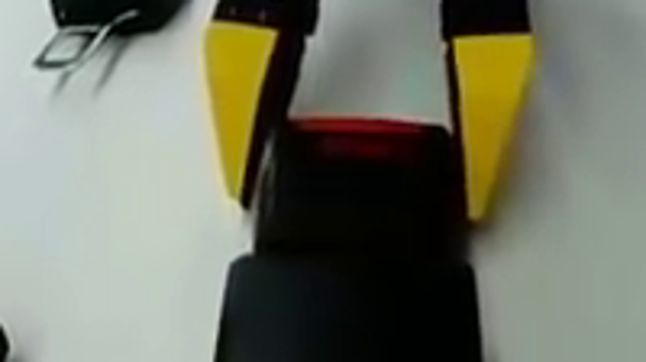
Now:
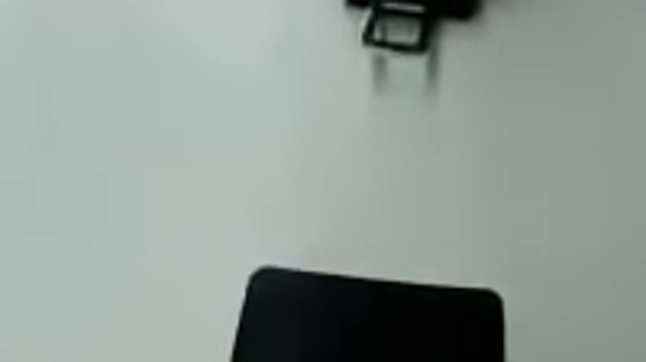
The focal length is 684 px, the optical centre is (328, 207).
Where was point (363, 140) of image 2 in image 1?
[11, 150]
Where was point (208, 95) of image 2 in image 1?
out of view
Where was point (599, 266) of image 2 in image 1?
[163, 245]
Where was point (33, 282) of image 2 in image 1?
out of view
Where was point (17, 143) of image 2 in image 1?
out of view
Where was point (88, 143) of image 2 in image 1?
out of view
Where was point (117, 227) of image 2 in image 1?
out of view
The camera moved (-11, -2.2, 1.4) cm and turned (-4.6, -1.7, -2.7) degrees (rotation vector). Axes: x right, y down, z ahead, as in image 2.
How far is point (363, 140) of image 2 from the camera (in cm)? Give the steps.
Match in image 1: (11, 150)
Lens distortion: too large to triangulate
Estimated depth ≈ 20.0 cm
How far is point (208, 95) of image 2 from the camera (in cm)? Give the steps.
Match in image 1: out of view, so can't triangulate
Estimated depth ≈ 21.5 cm
